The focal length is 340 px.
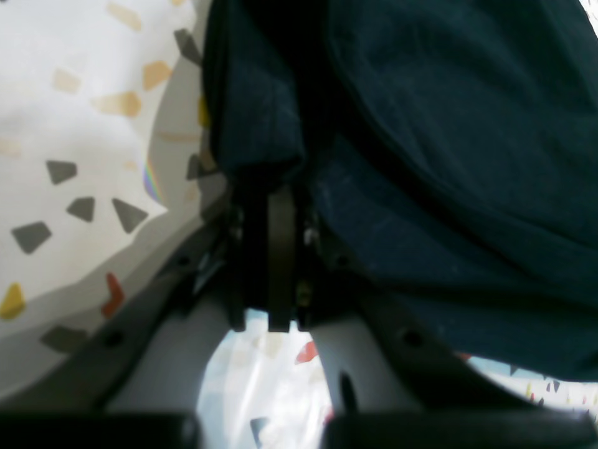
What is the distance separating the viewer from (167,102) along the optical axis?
10.2 centimetres

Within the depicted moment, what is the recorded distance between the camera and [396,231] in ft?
0.500

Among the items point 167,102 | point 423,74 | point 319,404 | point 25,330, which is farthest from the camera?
point 423,74

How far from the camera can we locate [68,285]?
0.280 feet

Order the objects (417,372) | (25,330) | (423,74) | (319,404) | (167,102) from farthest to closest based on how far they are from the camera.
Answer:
(423,74) → (319,404) → (167,102) → (25,330) → (417,372)

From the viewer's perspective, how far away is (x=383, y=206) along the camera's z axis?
0.491 ft

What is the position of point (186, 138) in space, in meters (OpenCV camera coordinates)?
(-0.036, -0.027, 0.106)

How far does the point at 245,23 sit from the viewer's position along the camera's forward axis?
0.114 metres

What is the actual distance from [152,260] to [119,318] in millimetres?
35

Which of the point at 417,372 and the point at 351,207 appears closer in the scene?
the point at 417,372

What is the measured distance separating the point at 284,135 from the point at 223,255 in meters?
0.047

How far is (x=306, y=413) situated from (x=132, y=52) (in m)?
0.138

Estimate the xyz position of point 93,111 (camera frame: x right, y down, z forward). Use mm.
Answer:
(-58, -32, 91)

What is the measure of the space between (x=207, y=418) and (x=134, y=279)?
51 millimetres

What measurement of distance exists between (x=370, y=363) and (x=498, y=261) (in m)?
0.150

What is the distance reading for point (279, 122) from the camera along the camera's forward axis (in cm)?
11.2

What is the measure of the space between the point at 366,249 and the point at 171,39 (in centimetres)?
10.4

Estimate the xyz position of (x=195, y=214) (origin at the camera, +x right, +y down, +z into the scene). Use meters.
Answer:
(-0.034, -0.003, 0.106)

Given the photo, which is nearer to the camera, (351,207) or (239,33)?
(239,33)

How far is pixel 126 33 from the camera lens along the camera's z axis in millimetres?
96

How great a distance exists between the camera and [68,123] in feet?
0.285

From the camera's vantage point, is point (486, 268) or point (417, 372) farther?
point (486, 268)

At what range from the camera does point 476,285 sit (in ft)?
0.580
